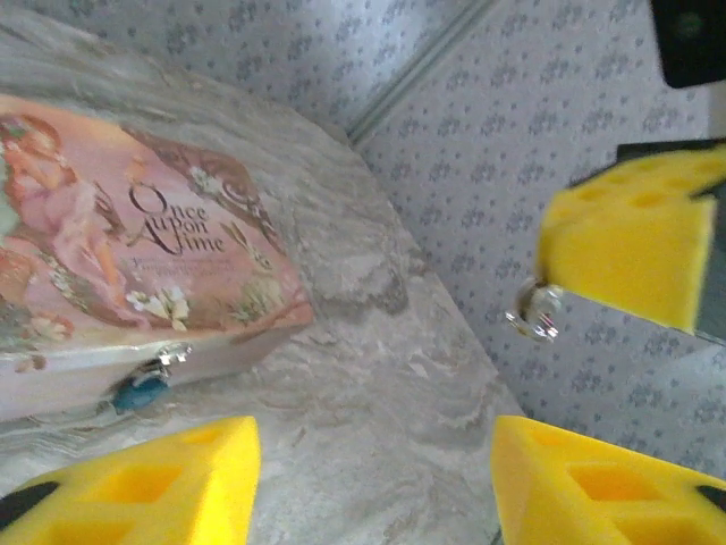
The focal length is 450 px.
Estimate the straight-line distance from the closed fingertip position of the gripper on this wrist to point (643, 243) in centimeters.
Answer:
8.4

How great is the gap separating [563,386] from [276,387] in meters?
0.564

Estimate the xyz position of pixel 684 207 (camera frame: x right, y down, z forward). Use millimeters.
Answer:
(78, -16, 109)

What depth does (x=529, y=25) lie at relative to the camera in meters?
0.769

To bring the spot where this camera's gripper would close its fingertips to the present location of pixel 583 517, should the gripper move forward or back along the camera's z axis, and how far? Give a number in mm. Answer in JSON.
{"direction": "back", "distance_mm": 36}

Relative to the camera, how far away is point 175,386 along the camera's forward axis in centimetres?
33.2

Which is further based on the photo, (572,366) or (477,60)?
(477,60)

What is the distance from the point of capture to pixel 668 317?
0.375ft

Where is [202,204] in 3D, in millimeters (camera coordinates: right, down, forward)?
(-127, -52, 340)

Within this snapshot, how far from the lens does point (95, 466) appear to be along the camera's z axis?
7.0 cm

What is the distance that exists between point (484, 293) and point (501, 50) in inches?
17.36

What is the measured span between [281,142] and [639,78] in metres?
0.564

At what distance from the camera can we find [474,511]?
1.630ft

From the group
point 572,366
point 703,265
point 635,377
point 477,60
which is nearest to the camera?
point 703,265

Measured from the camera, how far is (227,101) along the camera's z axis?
64.1 cm

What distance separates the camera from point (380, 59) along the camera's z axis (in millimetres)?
822

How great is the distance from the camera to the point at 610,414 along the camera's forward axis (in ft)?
2.388

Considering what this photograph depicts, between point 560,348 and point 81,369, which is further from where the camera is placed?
point 560,348

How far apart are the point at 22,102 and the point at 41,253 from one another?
0.381ft

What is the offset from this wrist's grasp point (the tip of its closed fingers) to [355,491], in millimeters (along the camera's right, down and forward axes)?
(-13, 160, 303)

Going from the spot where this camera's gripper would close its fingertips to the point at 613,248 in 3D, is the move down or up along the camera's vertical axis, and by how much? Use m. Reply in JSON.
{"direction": "up", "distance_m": 0.042}

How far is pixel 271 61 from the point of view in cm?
69.1

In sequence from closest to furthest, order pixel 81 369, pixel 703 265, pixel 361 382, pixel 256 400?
1. pixel 703 265
2. pixel 81 369
3. pixel 256 400
4. pixel 361 382

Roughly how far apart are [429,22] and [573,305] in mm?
566

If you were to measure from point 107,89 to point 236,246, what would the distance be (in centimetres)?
28.3

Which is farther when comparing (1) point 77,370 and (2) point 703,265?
(1) point 77,370

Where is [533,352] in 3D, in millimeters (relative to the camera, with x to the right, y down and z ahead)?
(294, 141, 790)
